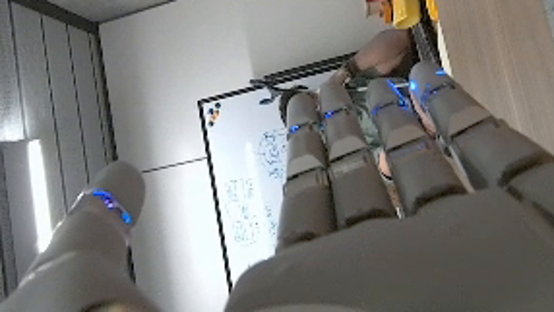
the point at (x=179, y=61) depth estimate - 2.56 metres
the point at (x=20, y=66) z-depth - 1.94 metres
nearest pick (the point at (x=68, y=101), the point at (x=498, y=66)) - the point at (x=498, y=66)
